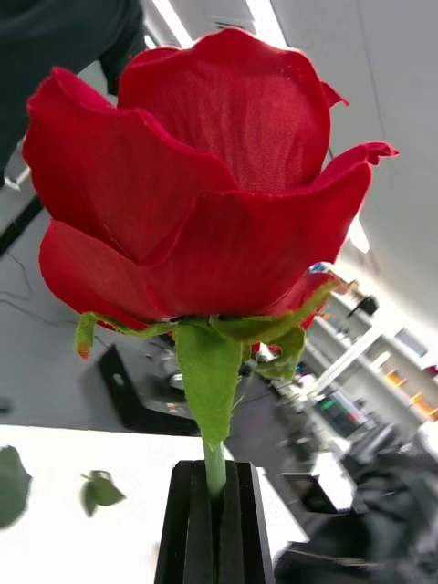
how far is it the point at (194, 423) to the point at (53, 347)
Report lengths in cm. 107.7 cm
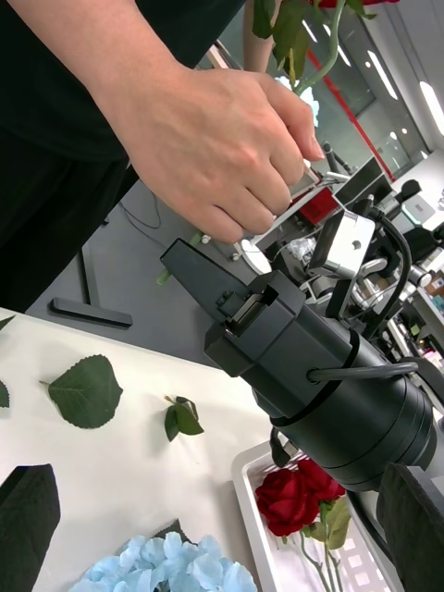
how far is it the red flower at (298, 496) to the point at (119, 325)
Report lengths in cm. 133.4 cm
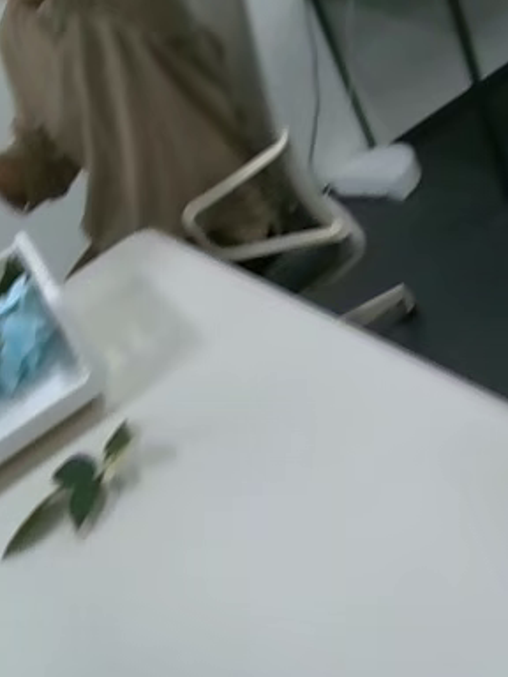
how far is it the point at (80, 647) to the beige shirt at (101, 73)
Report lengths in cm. 96.3 cm
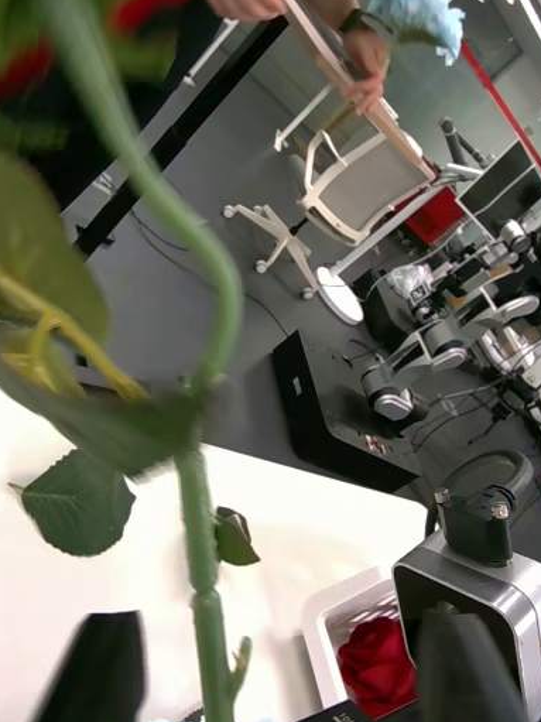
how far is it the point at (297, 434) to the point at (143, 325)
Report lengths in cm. 75.6 cm
